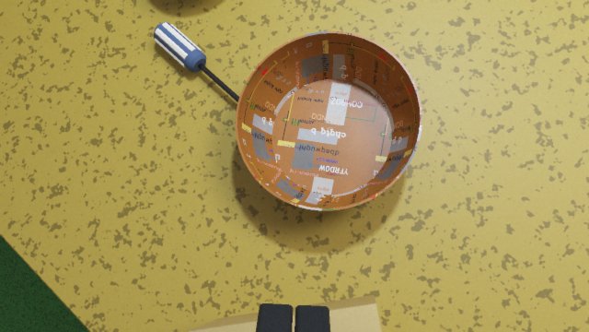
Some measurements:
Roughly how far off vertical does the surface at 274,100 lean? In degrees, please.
~26°
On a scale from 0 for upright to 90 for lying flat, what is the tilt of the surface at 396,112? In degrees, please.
~26°
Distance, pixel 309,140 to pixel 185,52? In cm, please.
~14.0 cm
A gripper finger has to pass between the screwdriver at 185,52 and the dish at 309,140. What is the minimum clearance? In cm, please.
~1.7 cm
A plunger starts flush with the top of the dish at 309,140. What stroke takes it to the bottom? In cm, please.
~5.1 cm
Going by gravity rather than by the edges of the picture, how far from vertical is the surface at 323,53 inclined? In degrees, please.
~19°
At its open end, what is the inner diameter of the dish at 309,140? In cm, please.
~13.8 cm
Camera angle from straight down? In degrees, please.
~15°
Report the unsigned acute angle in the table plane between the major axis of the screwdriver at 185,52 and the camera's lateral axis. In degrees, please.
~43°
